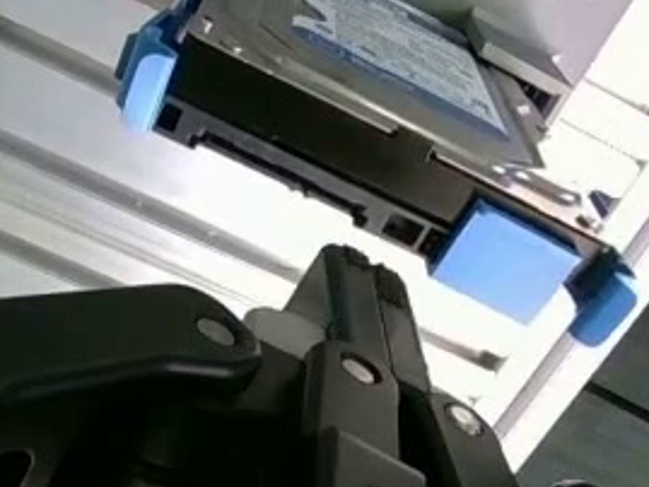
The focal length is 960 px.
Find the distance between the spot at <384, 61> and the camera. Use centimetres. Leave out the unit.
24.3
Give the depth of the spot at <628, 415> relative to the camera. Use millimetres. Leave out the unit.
1408
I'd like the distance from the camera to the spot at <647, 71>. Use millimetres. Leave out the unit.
353
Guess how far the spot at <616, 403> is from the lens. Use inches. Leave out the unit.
52.1
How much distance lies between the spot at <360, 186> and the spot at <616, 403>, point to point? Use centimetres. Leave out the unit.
121.1
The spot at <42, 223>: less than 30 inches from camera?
Yep
